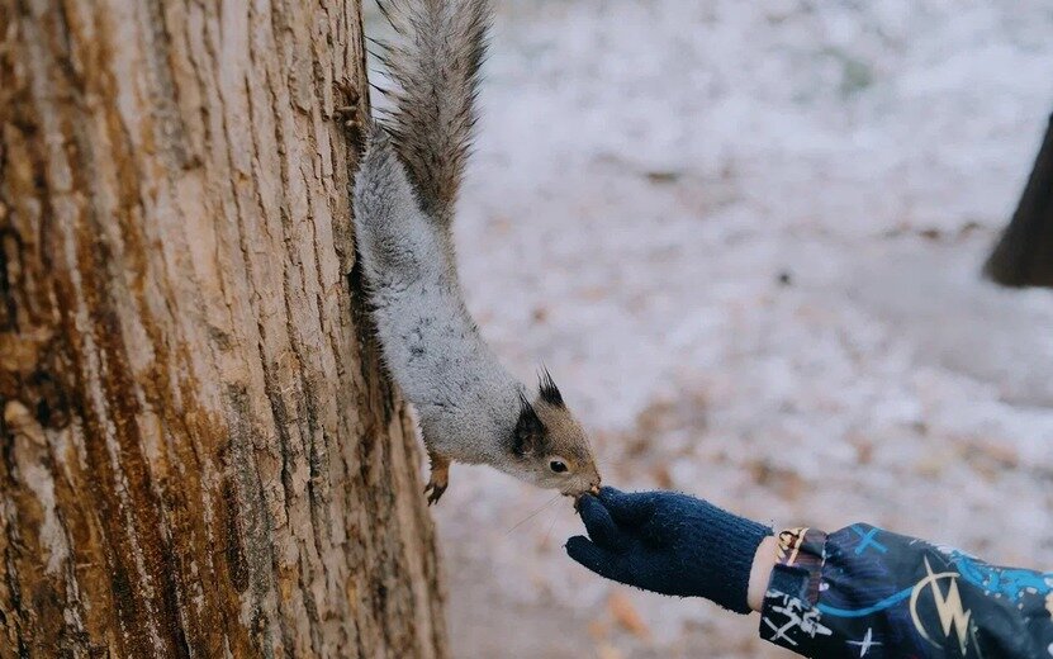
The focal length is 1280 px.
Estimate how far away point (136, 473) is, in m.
0.62
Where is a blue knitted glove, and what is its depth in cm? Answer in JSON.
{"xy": [668, 544], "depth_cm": 73.2}
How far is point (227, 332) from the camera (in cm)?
63.2
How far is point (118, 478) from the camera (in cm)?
61.9
